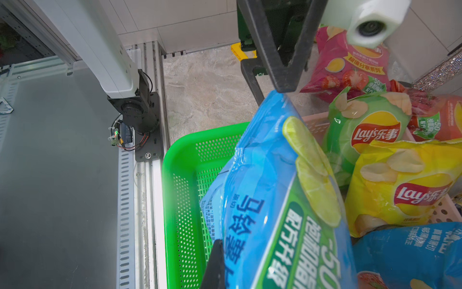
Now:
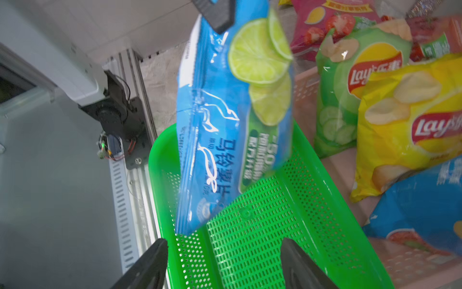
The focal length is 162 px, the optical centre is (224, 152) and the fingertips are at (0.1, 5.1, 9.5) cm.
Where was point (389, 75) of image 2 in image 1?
[387, 145]
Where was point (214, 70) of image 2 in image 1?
[264, 134]
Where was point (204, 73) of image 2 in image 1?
[253, 136]
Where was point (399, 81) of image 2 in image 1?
[393, 152]
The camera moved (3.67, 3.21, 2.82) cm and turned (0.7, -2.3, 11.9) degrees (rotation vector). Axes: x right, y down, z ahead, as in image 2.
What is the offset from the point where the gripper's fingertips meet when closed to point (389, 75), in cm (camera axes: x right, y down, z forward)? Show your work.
Same point in image 1: (387, 145)
Lens distortion: small, but non-square pixels can throw off triangulation
Depth ≈ 19.9 cm
Right of the camera ≈ 20.4 cm
Down from the camera ≈ -9.0 cm
From the fingertips = (right, down, depth) - fingertips = (20.4, -9.0, 19.9) - (0.1, 5.1, 9.5) = (20.3, -14.1, 10.4) cm
Is that point where the fingertips would close? no
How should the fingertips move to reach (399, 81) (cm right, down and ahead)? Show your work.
Same point in image 1: (393, 152)
Lens distortion: small, but non-square pixels can throw off triangulation
Depth ≈ 19.6 cm
Right of the camera ≈ 21.2 cm
Down from the camera ≈ -8.2 cm
From the fingertips = (right, down, depth) - fingertips = (21.2, -8.2, 19.6) - (0.1, 5.1, 9.5) = (21.1, -13.3, 10.1) cm
Is that point where the fingertips would close? no
